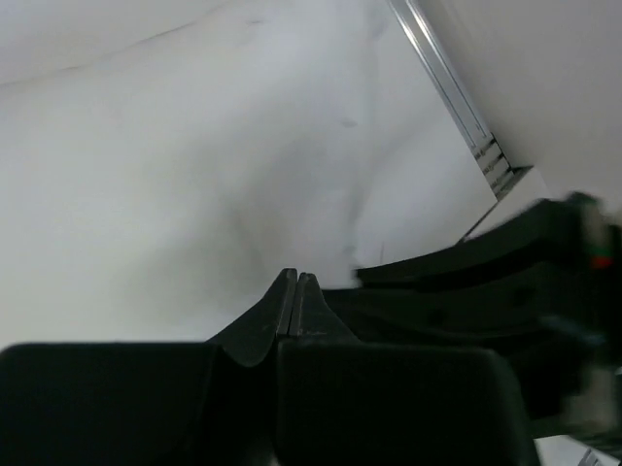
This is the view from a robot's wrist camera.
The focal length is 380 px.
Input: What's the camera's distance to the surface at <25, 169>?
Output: 37.5 cm.
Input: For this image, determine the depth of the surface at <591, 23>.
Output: 45.0 cm.
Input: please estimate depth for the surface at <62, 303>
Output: 38.8 cm.
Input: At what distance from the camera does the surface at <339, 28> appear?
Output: 50.5 cm.
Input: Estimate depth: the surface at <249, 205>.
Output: 46.1 cm.
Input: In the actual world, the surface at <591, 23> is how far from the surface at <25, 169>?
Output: 64.9 cm.
